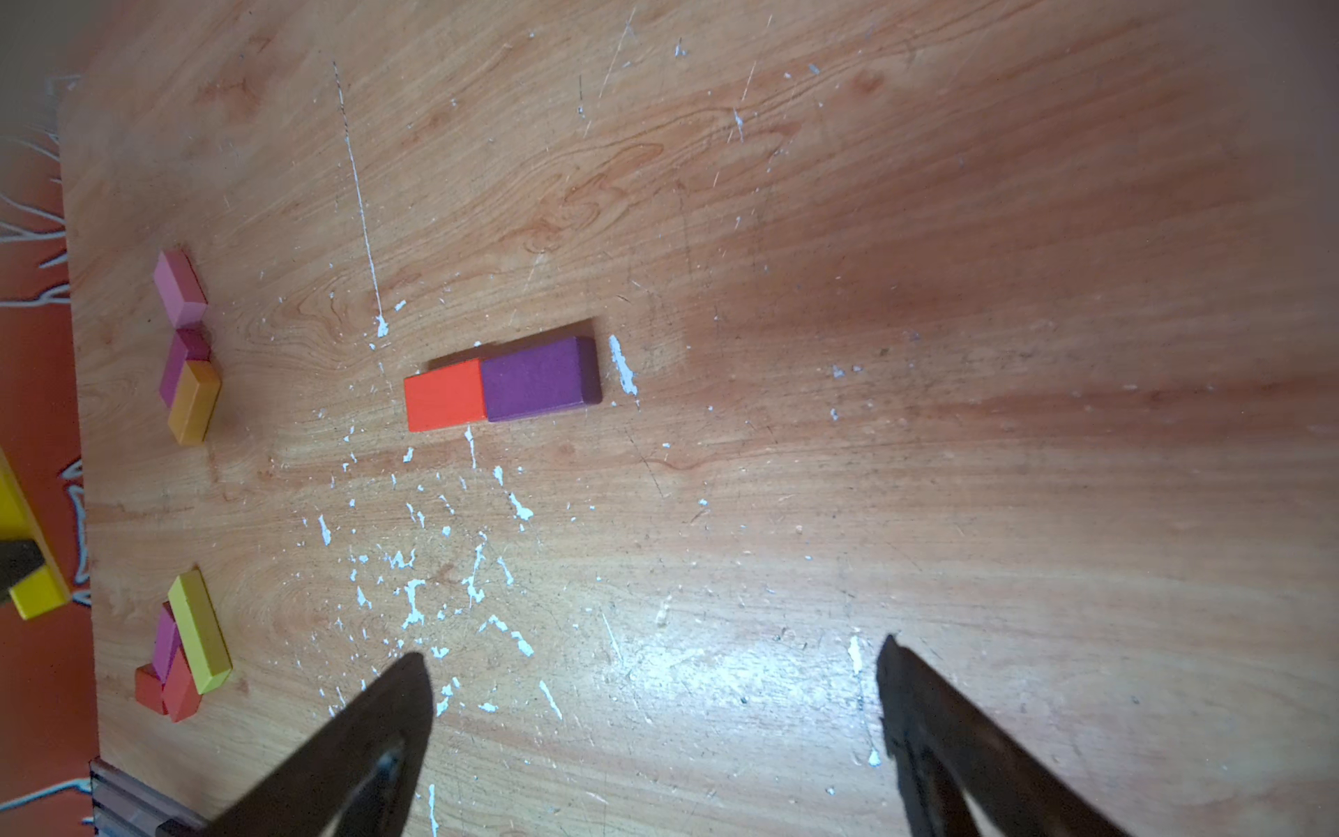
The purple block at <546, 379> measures 2.9 cm across.
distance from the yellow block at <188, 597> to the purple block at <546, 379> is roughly 41.4 cm
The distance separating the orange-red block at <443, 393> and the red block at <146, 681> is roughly 46.9 cm.
